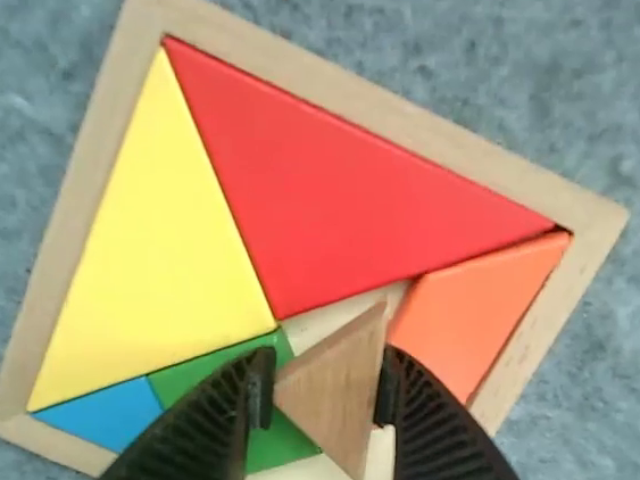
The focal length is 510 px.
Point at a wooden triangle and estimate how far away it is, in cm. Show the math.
Pixel: (341, 406)
Opposite edges: (274, 380), (376, 393)
Size in the image = √((376 - 274)² + (393 - 380)²) = 103 px
True size ≈ 2.3 cm
Depth = focal length × true size / size in the image = 510 × 2.3 / 103 = 11.4 cm
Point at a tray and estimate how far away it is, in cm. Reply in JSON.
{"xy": [96, 164], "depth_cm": 12.0}
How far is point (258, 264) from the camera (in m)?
0.122
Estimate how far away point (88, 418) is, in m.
0.134
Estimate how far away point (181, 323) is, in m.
0.126
